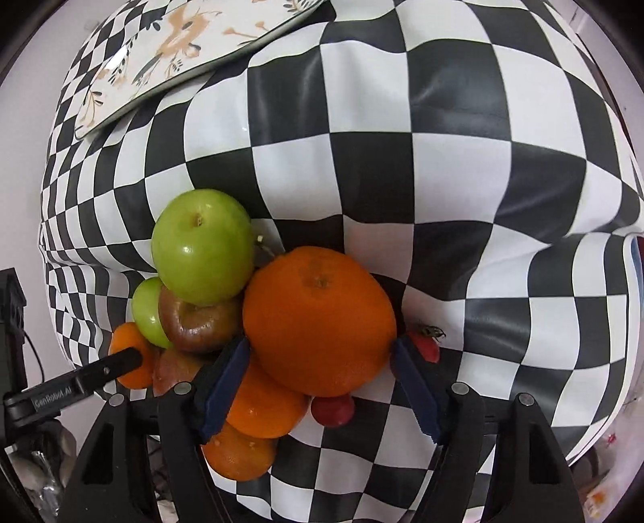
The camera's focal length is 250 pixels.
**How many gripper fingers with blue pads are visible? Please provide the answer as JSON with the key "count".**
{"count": 2}

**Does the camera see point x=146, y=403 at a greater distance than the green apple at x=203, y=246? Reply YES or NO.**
NO.

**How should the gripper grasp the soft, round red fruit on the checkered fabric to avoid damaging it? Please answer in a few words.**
Gently, with light pressure.

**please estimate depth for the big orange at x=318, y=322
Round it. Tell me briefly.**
From where the picture was taken, the big orange at x=318, y=322 is about 10 centimeters away.

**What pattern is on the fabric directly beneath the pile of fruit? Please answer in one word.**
Checkered

